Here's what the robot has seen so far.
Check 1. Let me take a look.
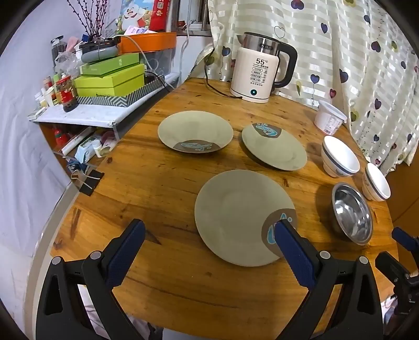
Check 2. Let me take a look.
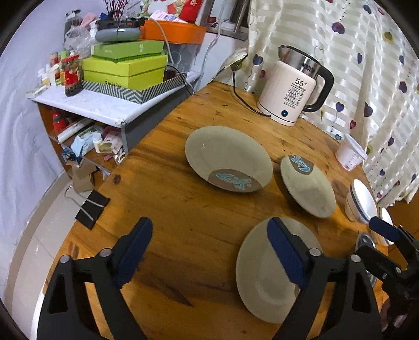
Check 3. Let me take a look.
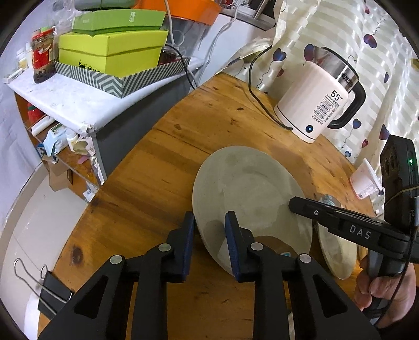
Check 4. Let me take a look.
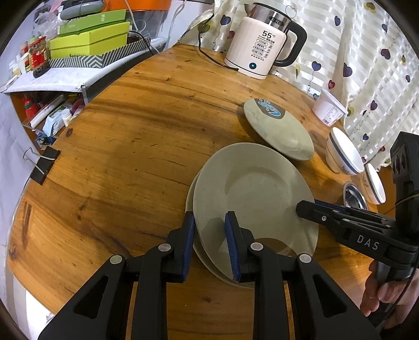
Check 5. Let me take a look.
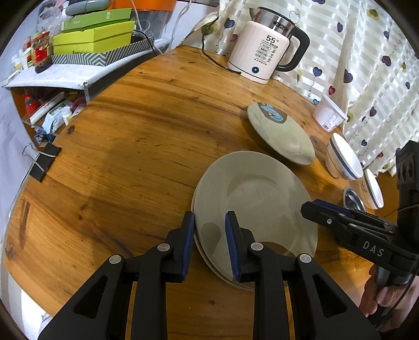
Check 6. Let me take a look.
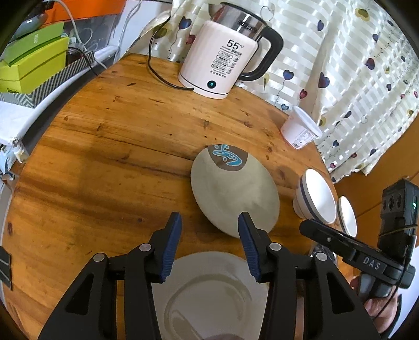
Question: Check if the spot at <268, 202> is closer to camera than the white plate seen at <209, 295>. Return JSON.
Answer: {"estimate": false}

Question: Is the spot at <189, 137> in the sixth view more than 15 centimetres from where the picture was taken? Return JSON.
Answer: {"estimate": true}

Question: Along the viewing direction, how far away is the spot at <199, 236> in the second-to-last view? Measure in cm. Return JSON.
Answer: {"estimate_cm": 11.5}

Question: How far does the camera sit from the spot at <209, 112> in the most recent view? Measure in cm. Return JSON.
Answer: {"estimate_cm": 32.1}

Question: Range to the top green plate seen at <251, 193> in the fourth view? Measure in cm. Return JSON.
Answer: {"estimate_cm": 15.8}

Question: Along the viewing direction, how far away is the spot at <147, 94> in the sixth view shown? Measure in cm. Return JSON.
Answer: {"estimate_cm": 27.3}

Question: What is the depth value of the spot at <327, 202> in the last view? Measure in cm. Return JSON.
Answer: {"estimate_cm": 26.3}

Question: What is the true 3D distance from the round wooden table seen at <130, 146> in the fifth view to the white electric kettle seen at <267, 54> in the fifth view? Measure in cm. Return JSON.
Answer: {"estimate_cm": 41.9}

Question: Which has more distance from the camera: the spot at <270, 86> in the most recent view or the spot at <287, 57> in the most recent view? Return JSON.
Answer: {"estimate": "spot at <270, 86> in the most recent view"}

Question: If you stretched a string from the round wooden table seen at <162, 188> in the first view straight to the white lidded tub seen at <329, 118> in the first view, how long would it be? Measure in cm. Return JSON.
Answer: {"estimate_cm": 52.0}

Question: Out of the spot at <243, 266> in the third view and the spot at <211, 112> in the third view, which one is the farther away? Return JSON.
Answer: {"estimate": "spot at <211, 112> in the third view"}

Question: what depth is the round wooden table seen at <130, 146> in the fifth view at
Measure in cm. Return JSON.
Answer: {"estimate_cm": 16.6}

